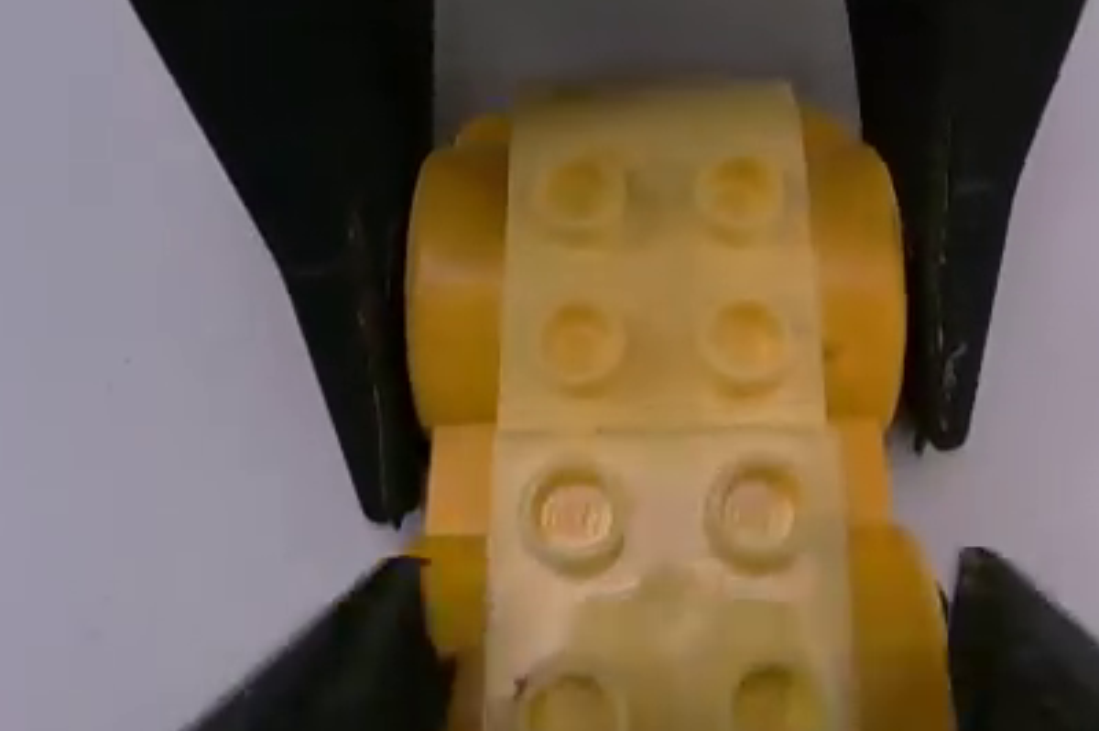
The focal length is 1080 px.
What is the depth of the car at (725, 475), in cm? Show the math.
Physical size ≈ 4.9 cm
Endpoints: (429, 480), (888, 473)
Size in pixels = sqrt((888 - 429)^2 + (480 - 473)^2) = 459 px
Distance from the camera = focal length * physical size / size in pixels = 1080 * 4.9 / 459 = 11.5 cm
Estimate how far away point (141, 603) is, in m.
0.13
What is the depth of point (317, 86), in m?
0.10
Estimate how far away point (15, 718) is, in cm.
12.4
